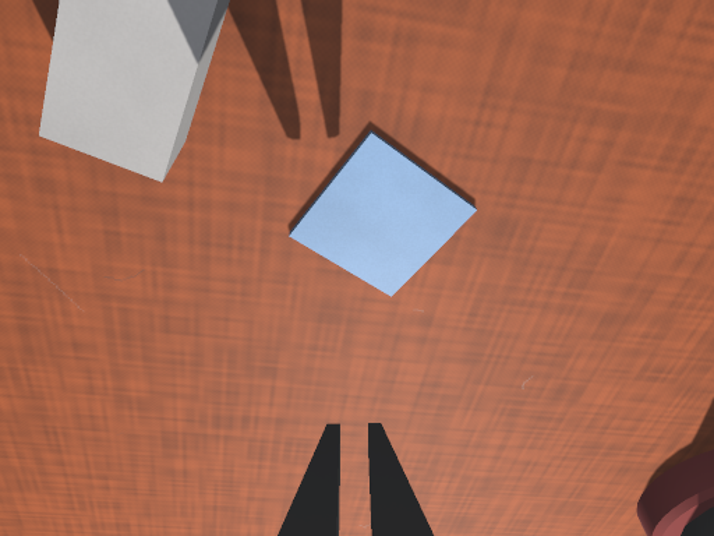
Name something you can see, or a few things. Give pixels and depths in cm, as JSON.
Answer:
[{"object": "block", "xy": [128, 77], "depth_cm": 12.6}, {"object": "tile", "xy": [381, 215], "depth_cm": 18.0}]

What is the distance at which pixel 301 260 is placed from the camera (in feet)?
0.631

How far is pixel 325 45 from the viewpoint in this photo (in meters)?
0.150

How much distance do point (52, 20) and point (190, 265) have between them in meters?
0.085

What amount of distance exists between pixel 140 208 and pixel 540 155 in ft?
0.436

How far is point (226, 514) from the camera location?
28.5 centimetres

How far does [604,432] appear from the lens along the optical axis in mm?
258

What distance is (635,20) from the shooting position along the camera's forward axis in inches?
5.91

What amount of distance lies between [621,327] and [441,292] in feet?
0.259

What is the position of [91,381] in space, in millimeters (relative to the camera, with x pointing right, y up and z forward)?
(-111, -48, 223)

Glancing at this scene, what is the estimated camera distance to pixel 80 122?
0.132m

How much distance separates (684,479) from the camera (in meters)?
0.271

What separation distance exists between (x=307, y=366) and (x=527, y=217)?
10.7 centimetres

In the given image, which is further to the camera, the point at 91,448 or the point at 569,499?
the point at 569,499

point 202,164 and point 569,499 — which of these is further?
point 569,499

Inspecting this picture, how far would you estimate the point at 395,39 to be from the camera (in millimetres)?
150

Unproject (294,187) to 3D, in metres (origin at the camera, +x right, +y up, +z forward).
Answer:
(-0.020, 0.026, 0.175)

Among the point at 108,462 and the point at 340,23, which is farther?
the point at 108,462
